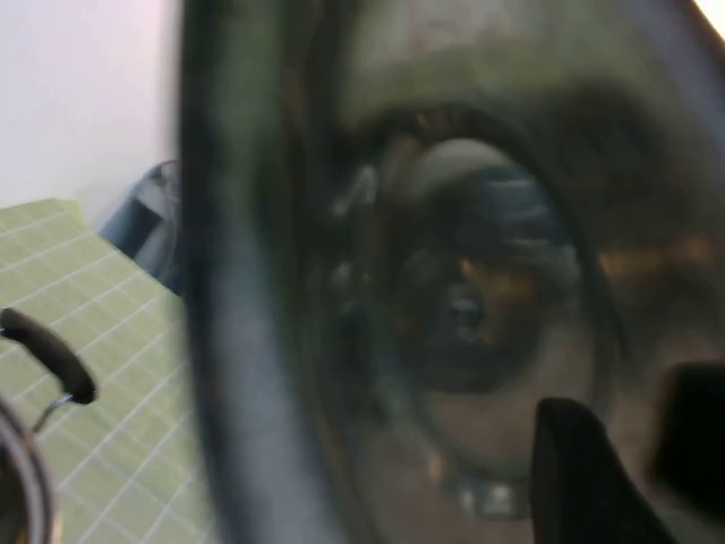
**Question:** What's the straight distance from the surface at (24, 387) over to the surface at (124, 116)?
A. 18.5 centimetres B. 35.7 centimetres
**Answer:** B

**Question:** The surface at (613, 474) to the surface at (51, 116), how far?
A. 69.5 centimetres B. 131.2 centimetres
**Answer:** A

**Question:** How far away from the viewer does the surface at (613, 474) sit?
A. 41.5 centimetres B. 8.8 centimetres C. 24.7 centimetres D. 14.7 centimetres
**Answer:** B

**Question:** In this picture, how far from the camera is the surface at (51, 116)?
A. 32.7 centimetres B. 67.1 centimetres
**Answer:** B

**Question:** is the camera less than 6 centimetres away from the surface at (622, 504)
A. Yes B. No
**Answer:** B

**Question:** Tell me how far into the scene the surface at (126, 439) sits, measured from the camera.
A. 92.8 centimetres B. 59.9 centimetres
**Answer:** B

